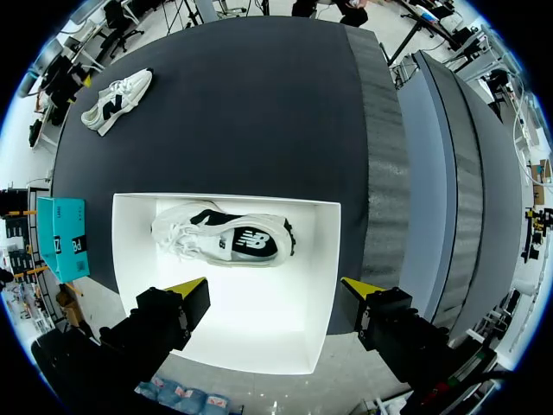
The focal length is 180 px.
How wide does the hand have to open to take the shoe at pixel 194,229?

~0.090 m

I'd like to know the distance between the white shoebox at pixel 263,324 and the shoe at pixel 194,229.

~0.268 m

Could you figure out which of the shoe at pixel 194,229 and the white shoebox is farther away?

The white shoebox

